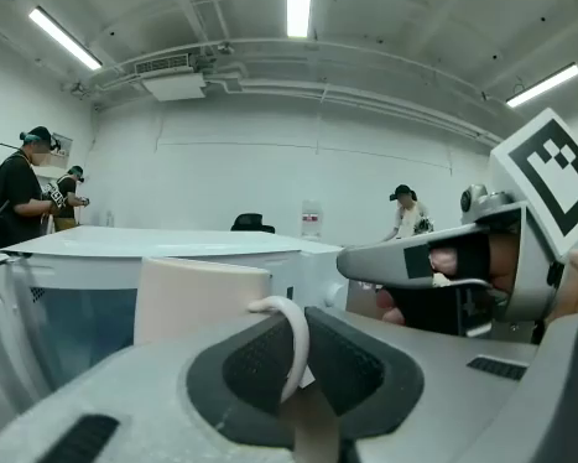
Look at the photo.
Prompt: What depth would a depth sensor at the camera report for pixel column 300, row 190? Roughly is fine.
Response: 8 ft

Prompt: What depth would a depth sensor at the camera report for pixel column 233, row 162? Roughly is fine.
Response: 8 ft

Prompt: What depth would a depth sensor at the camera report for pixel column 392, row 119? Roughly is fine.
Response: 8 ft

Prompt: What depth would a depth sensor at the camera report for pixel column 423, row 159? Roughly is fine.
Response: 8 ft

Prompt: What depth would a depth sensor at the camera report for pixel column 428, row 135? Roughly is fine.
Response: 8 ft

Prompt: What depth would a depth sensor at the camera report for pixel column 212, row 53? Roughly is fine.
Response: 6 ft

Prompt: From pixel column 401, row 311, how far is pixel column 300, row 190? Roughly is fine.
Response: 8 ft

